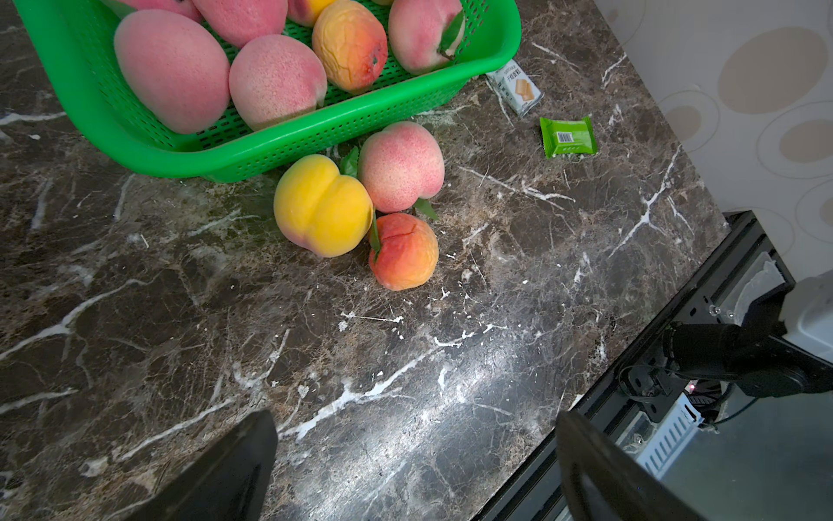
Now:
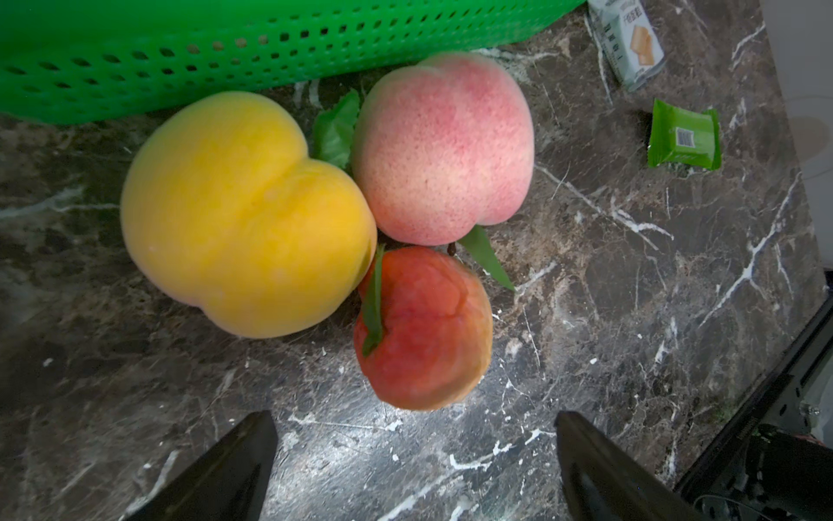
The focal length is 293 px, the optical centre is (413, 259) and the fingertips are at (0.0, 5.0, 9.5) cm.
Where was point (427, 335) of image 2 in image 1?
[399, 241]
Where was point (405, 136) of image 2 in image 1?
[378, 160]
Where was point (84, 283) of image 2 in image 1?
[243, 251]
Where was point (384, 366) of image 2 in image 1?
[382, 259]
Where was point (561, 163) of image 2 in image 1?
[483, 165]
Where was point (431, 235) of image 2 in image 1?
[397, 202]
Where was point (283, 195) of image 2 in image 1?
[334, 188]
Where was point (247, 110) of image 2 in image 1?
[318, 160]
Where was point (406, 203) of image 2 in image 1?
[383, 188]
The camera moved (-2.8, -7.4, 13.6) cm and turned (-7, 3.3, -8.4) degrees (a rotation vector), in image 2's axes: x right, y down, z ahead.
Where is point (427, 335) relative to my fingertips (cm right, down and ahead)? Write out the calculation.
Same point in image 1: (399, 241)
Lens distortion: small
With the camera's turn undone = (399, 241) rotated by (7, -3.3, 8.4) degrees = (387, 201)
Disparity in y = 201 - 335 = -134 px
Pixels from centre = 201 - 259 = -58 px
Depth = (focal length * move down - pixels from centre * move ahead) / disparity = (293 * (-7.4) - (-58) * 13.6) / (-134) = (-2168.2 - (-788.8)) / (-134) = -1379.4 / (-134) = 10.3 cm
Right of the camera ≈ 0.5 cm
Down from the camera ≈ 2.5 cm
Offset = (right, down, depth) - fingertips = (0.5, 2.5, 10.3) - (0.0, 5.0, 9.5) = (0.5, -2.5, 0.8) cm
Would closing now pinch that exact spot? no
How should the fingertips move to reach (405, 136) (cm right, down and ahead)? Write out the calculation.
Same point in image 1: (378, 160)
Lens distortion: small, but non-square pixels can throw off triangulation
Depth by eye ≈ 10.7 cm
Right of the camera ≈ -0.3 cm
Down from the camera ≈ -4.2 cm
Offset = (right, down, depth) - fingertips = (-0.3, -4.2, 10.7) - (0.0, 5.0, 9.5) = (-0.3, -9.2, 1.2) cm
Would closing now pinch that exact spot? no
